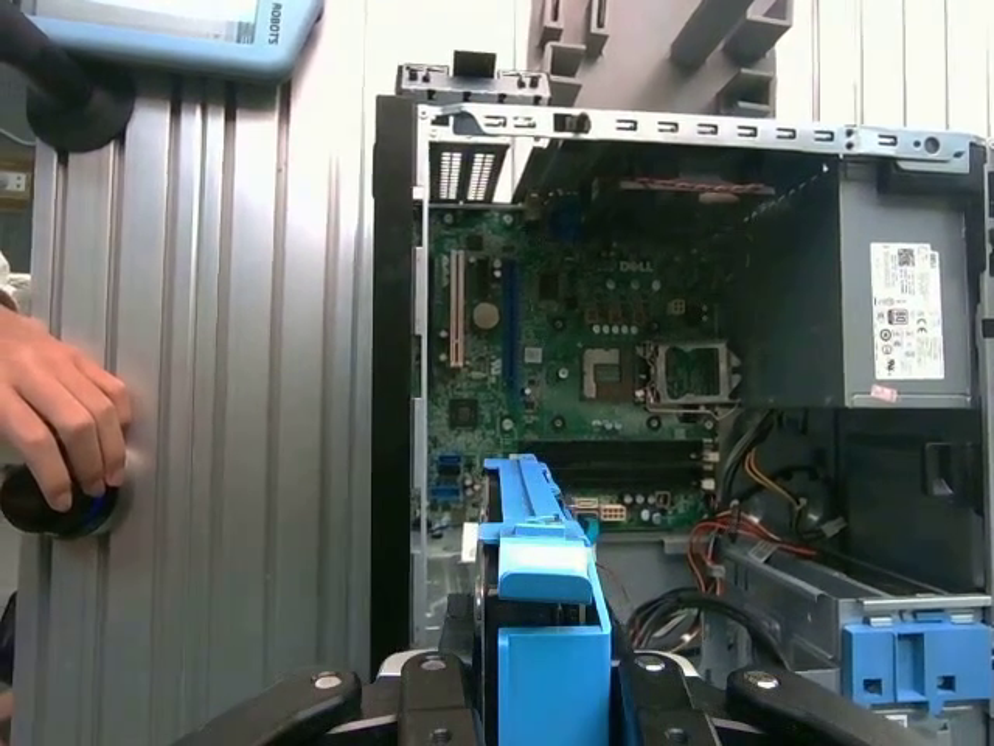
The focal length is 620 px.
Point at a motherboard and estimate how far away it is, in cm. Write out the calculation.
Pixel: (578, 353)
Edges: (580, 230), (580, 516)
Apparent span = 516 - 230 = 286 px
Real span ~ 21.7 cm
Distance from the camera = focal length * real span / apparent span = 620 * 21.7 / 286 = 47.0 cm
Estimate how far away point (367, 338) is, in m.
0.47
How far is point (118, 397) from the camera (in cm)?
43.5
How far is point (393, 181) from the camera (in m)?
0.30
